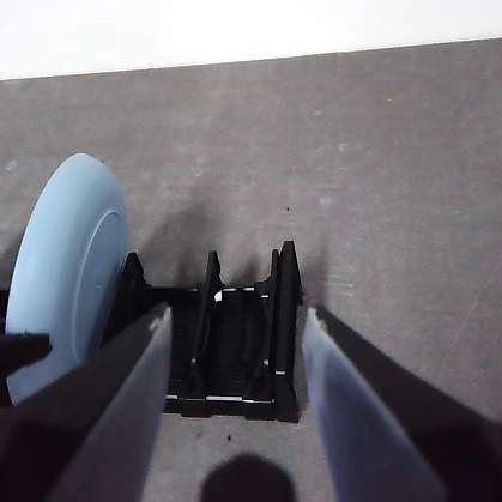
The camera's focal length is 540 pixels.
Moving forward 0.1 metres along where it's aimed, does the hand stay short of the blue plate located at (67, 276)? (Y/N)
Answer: Y
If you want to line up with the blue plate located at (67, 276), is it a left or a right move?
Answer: left
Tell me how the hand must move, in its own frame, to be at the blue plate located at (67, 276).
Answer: 0.106 metres left; 0.085 metres down; 0.183 metres forward
